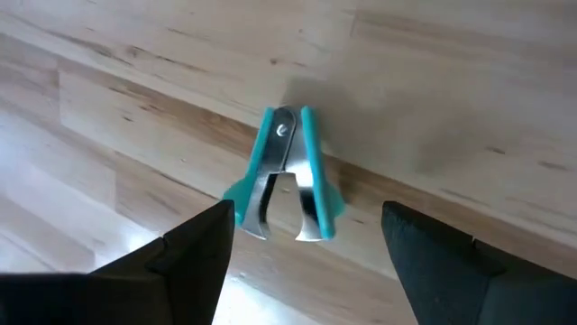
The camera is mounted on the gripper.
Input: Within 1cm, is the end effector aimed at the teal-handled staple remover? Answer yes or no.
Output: No
